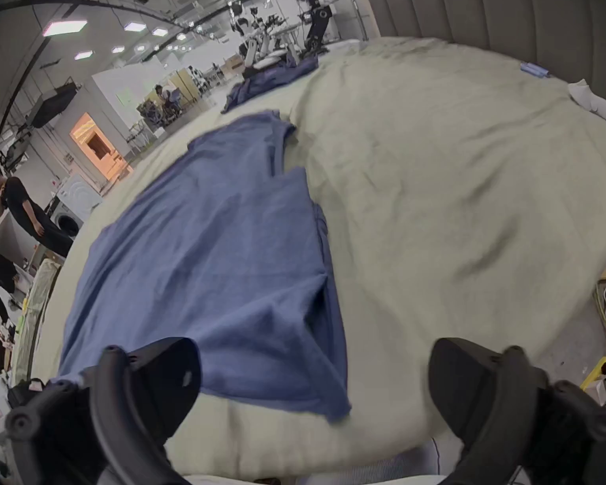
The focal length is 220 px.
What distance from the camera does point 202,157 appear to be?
39.2 centimetres

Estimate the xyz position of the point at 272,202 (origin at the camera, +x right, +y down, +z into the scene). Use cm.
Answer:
(-2.7, -3.5, 19.6)

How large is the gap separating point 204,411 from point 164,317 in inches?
4.08

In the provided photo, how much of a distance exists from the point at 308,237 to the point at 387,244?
0.058 m

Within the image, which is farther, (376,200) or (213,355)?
(376,200)

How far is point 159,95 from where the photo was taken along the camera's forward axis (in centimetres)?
473.6

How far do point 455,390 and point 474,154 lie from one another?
0.686 ft

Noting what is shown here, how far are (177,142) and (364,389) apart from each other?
35.29 inches

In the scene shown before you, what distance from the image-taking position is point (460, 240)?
131mm

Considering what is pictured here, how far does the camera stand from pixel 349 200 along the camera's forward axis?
0.633 feet

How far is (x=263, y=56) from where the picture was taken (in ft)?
10.389

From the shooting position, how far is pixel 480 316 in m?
0.100

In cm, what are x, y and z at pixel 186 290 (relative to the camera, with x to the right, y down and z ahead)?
(-11.3, 4.6, 19.6)

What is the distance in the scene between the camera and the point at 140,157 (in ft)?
14.437

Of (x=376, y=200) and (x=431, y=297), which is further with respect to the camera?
(x=376, y=200)

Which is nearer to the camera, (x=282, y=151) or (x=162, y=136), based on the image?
(x=282, y=151)

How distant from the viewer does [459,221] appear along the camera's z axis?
0.139 metres

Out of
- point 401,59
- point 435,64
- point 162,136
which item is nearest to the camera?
point 435,64

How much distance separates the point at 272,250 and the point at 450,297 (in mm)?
128

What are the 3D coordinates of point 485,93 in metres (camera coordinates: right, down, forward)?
(0.281, -0.232, 0.217)

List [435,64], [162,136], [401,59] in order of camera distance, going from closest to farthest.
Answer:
[435,64] → [401,59] → [162,136]

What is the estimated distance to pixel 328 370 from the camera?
112mm

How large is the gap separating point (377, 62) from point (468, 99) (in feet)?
1.135
